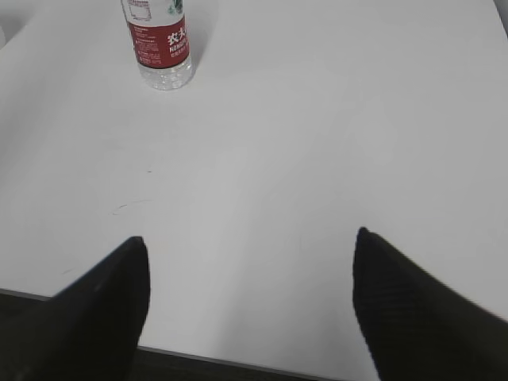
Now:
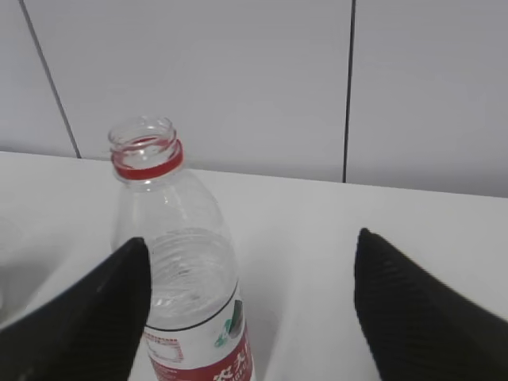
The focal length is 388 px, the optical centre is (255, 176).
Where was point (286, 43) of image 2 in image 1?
out of view
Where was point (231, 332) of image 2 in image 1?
[176, 8]
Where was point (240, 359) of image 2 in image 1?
[181, 33]
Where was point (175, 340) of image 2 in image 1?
[147, 2]
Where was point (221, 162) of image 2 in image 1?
out of view
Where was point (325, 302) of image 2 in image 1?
[236, 35]
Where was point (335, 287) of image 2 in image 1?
[243, 28]
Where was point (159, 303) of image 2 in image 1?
out of view
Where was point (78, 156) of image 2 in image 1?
out of view
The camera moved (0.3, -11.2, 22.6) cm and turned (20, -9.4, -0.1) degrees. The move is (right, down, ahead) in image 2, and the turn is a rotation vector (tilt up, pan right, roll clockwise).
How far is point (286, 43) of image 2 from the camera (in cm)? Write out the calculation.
In image 1: out of view, so can't triangulate
Depth by eye ~ 43.8 cm
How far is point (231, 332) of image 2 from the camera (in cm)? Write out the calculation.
In image 1: (176, 8)
Lens distortion: small
Without the rotation = (176, 8) rotated by (-20, 9.4, 0.1) degrees = (245, 155)
Parallax in y = 155 - 332 = -177 px
Pixels from centre = 155 - 176 = -21 px
Depth = (focal length * move down - pixels from centre * move ahead) / parallax = (388 * (-11.2) - (-21) * 22.6) / (-177) = (-4345.6 - (-474.6)) / (-177) = -3871 / (-177) = 21.9 cm
